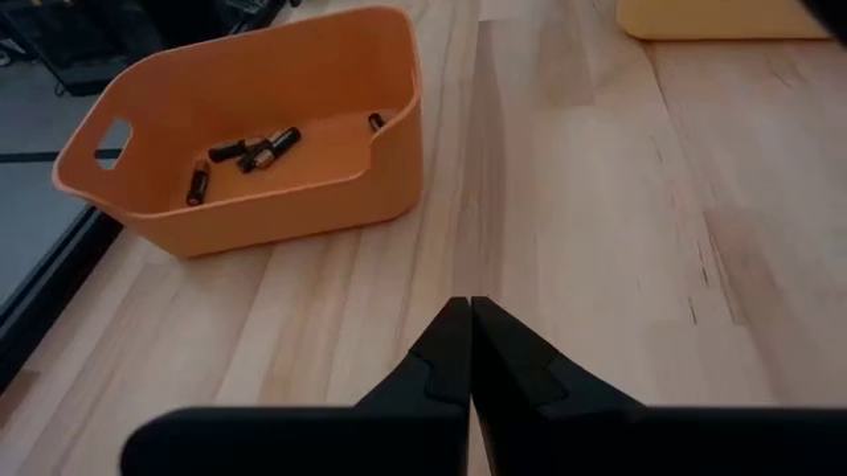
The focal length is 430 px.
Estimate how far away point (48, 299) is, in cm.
26.2
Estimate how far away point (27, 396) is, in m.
0.23
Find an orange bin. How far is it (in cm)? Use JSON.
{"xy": [310, 73], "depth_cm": 32.3}
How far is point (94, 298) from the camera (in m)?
0.27
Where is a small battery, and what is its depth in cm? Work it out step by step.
Position in the image: (283, 139)
Opposite edges: (255, 163), (296, 129)
Apparent size = √((296 - 255)² + (163 - 129)²) = 53 px
Actual size ≈ 4.2 cm
Distance = focal length · actual size / apparent size = 430 · 4.2 / 53 = 34.1 cm
